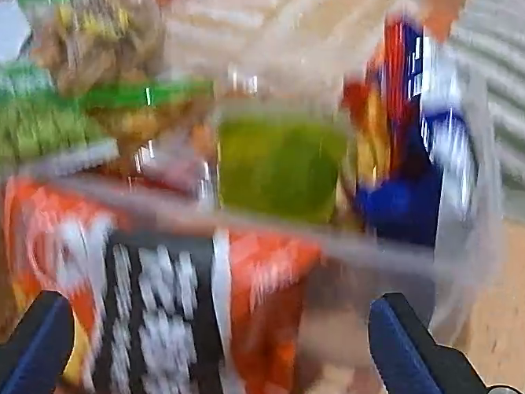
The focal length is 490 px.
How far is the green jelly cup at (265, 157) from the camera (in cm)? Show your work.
True size ≈ 4.8 cm
Endpoints: (216, 149), (344, 170)
Size in the image = √((344 − 216)² + (170 − 149)²) = 130 px
Depth = focal length × true size / size in the image = 490 × 4.8 / 130 = 18.1 cm
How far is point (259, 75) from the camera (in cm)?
31.0
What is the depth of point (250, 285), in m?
0.13
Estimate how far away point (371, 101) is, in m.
0.17
